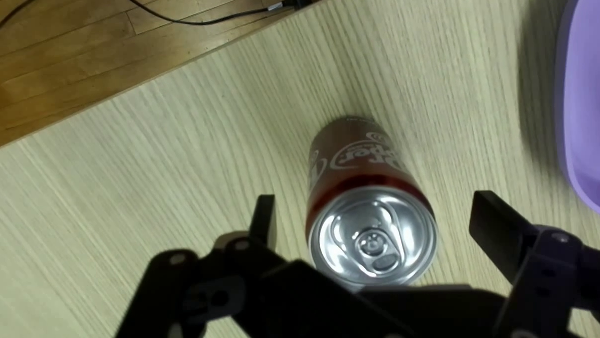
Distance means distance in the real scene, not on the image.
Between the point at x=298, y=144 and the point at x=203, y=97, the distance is 6.9 centimetres.
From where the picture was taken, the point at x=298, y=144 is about 24.6 centimetres away.
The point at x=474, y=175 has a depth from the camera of 25.0 centimetres.
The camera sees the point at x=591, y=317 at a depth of 29.2 centimetres.
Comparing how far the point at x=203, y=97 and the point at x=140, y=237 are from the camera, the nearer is the point at x=203, y=97.
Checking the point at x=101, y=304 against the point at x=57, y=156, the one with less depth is the point at x=57, y=156.
